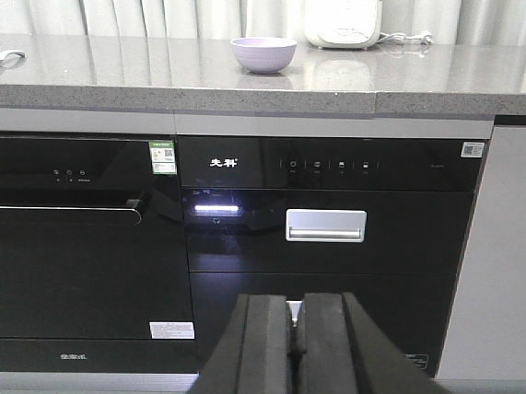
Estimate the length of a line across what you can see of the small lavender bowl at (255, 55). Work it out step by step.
True size ≈ 11.6 cm
Opposite edges: (234, 55), (293, 55)
Size in the image = 293 − 234 = 59 px
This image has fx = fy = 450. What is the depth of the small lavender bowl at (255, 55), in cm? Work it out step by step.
Depth = focal length × true size ÷ size in the image = 450 × 11.6 ÷ 59 = 88.5 cm
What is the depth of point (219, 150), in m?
0.862
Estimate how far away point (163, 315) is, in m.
1.035
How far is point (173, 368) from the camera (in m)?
1.114
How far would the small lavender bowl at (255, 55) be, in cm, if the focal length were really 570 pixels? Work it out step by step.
Depth = focal length × true size ÷ size in the image = 570 × 11.6 ÷ 59 = 112.1 cm
